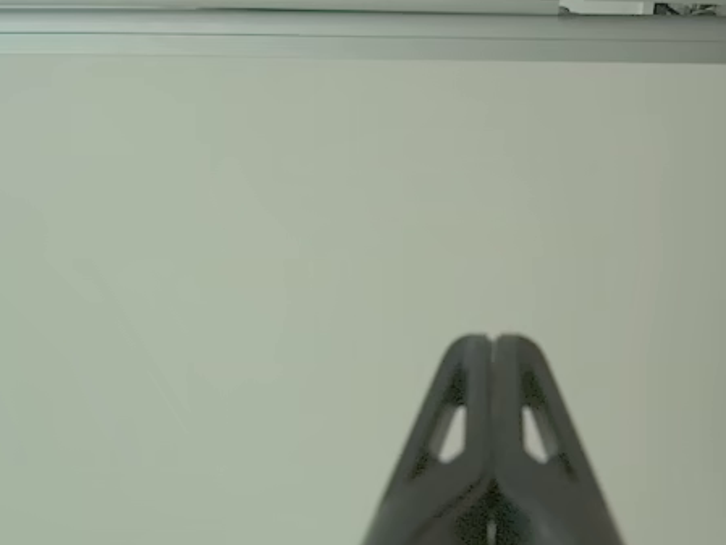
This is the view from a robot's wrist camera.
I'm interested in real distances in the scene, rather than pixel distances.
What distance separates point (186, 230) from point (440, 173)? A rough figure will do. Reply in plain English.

The Euclidean distance from point (186, 230) to point (440, 173) measures 27 cm.

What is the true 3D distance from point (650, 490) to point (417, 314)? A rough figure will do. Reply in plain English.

A string stretched from point (650, 490) to point (417, 314) would measure 36 cm.

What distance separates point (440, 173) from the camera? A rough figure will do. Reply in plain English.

In this image, the depth of point (440, 173) is roughly 74 cm.

